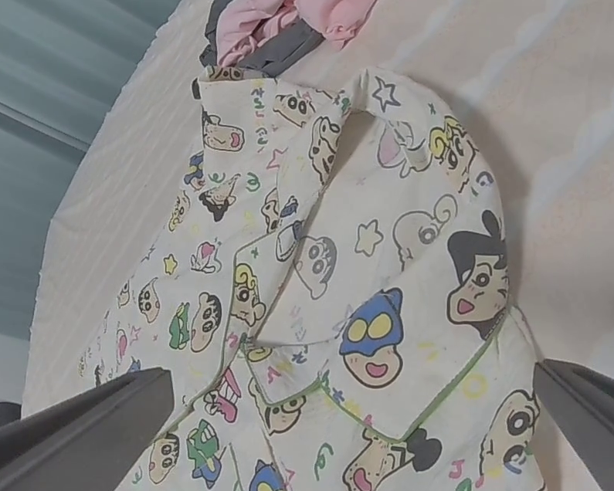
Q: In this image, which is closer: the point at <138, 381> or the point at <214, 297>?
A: the point at <138, 381>
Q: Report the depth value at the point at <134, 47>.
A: 1.412 m
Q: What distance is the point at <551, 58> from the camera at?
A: 0.177 m
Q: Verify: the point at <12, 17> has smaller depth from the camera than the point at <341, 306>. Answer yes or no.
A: no
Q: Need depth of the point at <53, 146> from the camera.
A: 1.573 m
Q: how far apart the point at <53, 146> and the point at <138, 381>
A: 1.888 m
